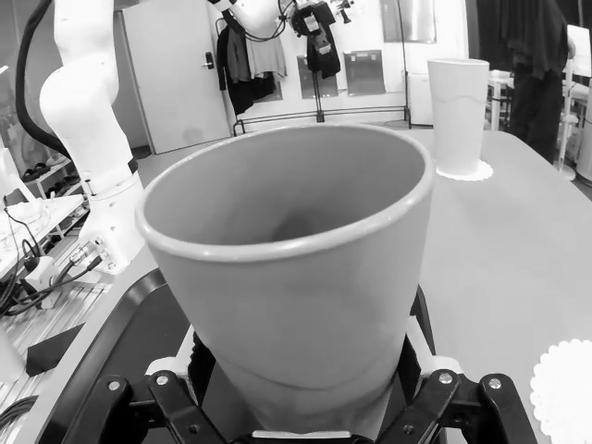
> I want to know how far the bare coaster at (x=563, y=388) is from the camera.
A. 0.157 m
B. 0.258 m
A. 0.157 m
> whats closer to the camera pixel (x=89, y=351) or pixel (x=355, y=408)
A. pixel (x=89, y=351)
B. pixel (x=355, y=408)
B. pixel (x=355, y=408)
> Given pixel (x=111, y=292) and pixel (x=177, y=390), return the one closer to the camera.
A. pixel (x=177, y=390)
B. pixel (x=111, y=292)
A. pixel (x=177, y=390)
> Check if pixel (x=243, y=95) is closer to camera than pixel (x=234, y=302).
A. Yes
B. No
B. No
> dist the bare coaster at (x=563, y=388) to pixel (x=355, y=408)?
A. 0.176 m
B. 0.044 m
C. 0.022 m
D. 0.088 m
A. 0.176 m
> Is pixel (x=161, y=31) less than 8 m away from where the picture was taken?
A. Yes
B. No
A. Yes
